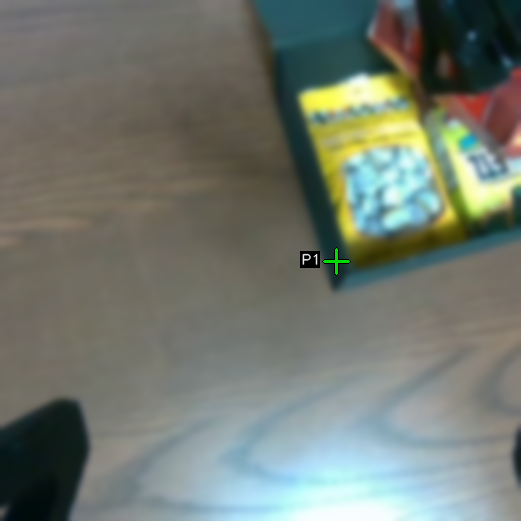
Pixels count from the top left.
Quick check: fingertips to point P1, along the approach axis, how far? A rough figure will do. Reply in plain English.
Counting only the direction the gripper points, point P1 is ahead of the jaw tips by 24 cm.
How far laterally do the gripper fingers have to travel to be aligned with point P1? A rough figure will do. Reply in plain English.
I need to move sideways to line up with point P1, and the move is 3 cm to the right.
